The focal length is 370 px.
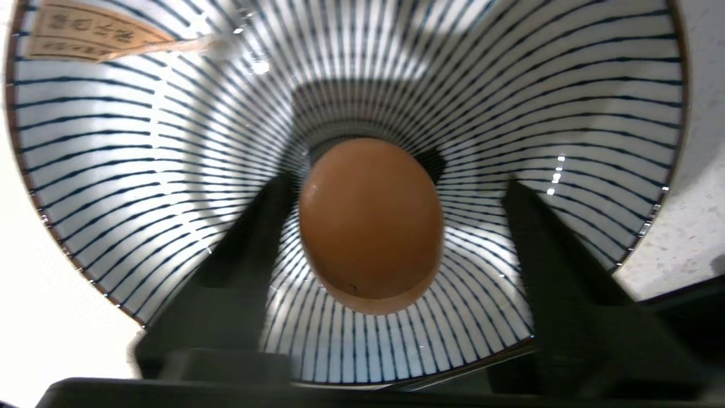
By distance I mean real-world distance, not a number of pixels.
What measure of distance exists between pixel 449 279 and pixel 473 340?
0.089 feet

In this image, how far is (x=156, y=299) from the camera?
0.139 m

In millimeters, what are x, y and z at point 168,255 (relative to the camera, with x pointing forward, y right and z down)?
(140, -73, 19)

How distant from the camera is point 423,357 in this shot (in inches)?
6.29

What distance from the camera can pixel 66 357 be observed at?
7.47 inches

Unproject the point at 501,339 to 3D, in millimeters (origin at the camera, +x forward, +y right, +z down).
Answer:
(151, 58, 55)

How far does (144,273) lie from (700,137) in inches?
7.99

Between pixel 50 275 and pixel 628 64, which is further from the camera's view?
pixel 50 275

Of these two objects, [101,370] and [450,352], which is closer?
[450,352]

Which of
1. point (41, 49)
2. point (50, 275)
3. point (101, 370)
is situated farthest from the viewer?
point (101, 370)

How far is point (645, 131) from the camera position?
0.117 m

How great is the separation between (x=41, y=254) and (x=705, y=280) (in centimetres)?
29.3

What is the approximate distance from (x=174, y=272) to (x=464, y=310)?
0.119 meters

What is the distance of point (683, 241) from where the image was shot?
6.22 inches

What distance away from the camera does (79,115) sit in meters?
0.111

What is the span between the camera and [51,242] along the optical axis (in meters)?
0.140

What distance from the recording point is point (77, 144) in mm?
115
